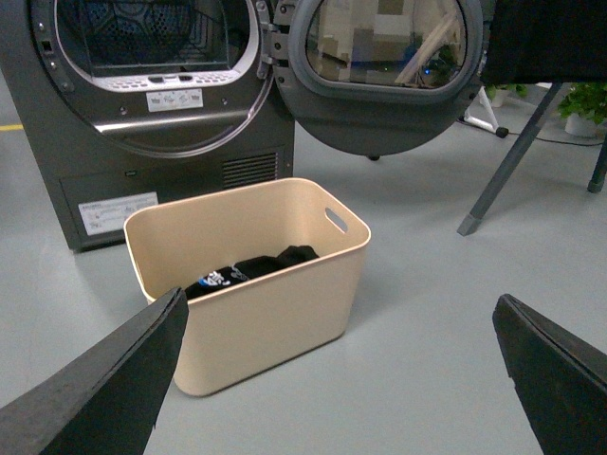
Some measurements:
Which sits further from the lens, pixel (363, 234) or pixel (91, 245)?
pixel (91, 245)
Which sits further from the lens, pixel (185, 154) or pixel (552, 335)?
pixel (185, 154)
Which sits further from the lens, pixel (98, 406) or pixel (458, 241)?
pixel (458, 241)
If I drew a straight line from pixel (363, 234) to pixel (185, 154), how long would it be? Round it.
0.52 metres
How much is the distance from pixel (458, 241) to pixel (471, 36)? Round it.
0.54 metres
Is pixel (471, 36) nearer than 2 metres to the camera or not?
yep
